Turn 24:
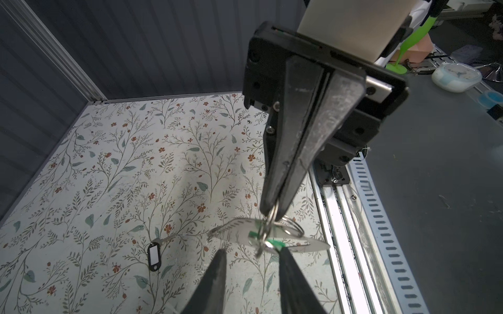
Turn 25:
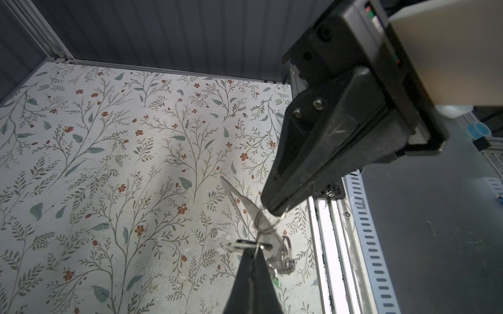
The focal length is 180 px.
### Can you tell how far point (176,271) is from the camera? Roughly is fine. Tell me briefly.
Looks like 11 in.

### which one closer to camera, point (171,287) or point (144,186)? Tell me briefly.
It's point (171,287).

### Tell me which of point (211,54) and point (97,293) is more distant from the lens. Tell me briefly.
Point (211,54), by depth.

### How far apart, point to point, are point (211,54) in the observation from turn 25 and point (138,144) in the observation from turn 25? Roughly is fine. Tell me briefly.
13 in

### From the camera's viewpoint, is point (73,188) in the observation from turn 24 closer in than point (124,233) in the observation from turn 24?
no

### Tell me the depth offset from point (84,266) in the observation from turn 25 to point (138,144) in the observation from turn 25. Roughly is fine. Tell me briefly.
Close to 5 in.

